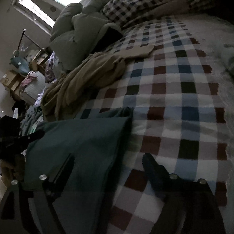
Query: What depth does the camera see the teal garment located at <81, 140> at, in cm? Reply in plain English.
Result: The distance between the lens and the teal garment located at <81, 140> is 14.2 cm.
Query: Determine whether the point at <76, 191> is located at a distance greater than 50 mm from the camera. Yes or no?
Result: Yes
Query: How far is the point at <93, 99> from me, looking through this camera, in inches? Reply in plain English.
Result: Measured from the camera, the point at <93, 99> is 9.6 in away.
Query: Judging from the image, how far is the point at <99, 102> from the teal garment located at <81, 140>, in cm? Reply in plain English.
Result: A straight line from the point at <99, 102> to the teal garment located at <81, 140> would be 10.6 cm long.
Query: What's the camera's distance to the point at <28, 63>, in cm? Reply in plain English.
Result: The depth of the point at <28, 63> is 119.1 cm.
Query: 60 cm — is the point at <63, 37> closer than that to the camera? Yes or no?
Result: Yes
